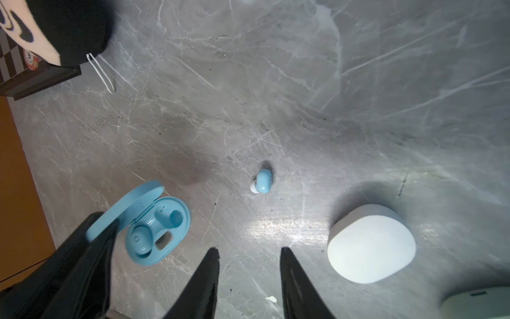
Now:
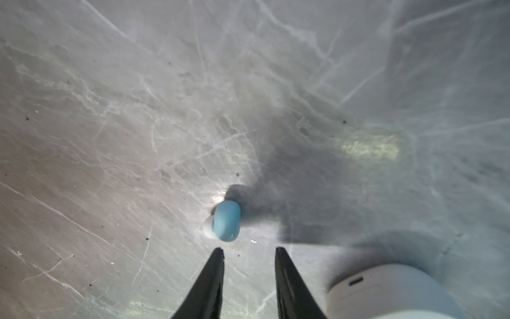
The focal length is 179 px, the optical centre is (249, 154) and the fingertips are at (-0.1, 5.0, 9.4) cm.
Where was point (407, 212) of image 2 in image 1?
[369, 168]
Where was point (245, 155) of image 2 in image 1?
[274, 143]
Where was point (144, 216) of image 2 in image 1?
[214, 187]
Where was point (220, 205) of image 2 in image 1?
[260, 173]
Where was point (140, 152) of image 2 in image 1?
[217, 147]
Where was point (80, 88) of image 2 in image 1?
[191, 115]
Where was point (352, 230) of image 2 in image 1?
[339, 184]
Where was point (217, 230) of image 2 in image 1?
[257, 187]
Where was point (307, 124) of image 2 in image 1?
[306, 122]
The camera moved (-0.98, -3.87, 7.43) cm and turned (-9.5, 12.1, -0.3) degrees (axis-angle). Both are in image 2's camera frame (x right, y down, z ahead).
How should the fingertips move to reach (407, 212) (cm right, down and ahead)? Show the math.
Match in image 1: (369, 168)
Lens distortion: small
Corrected for the turn = (369, 168) rotated by (9.5, -12.1, 0.3) degrees = (320, 139)
Parallax in x = 320 − 407 = -87 px
Pixels from centre = 320 − 249 = 71 px
Depth = (focal length × move right − pixels from centre × move ahead) / parallax = (179 × (-0.98) − 71 × 7.43) / (-87) = (-175.42 − 527.53) / (-87) = -702.95 / (-87) = 8.1 cm
Right of the camera = (x − centre x) × depth / focal length = (407 − 249) × 8.1 / 179 = 7.1 cm
Down from the camera = (y − centre y) × depth / focal length = (212 − 154) × 8.1 / 179 = 2.6 cm
Offset = (right, down, depth) − fingertips = (7.1, 2.6, 8.1) − (-0.1, 5.0, 9.4) = (7.2, -2.4, -1.3) cm
Between the fingers? no
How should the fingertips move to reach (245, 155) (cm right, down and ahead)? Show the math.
Match in image 1: (274, 143)
Lens distortion: small
Corrected for the turn = (274, 143) rotated by (9.5, -12.1, 0.3) degrees = (236, 113)
Parallax in y = 113 − 155 = -42 px
Pixels from centre = 113 − 154 = -41 px
Depth = (focal length × move down − pixels from centre × move ahead) / parallax = (179 × (-3.87) − (-41) × 7.43) / (-42) = (-692.73 − (-304.63)) / (-42) = -388.1 / (-42) = 9.2 cm
Right of the camera = (x − centre x) × depth / focal length = (245 − 249) × 9.2 / 179 = -0.2 cm
Down from the camera = (y − centre y) × depth / focal length = (155 − 154) × 9.2 / 179 = 0.1 cm
Offset = (right, down, depth) − fingertips = (-0.2, 0.1, 9.2) − (-0.1, 5.0, 9.4) = (-0.1, -4.9, -0.2) cm
Between the fingers? no
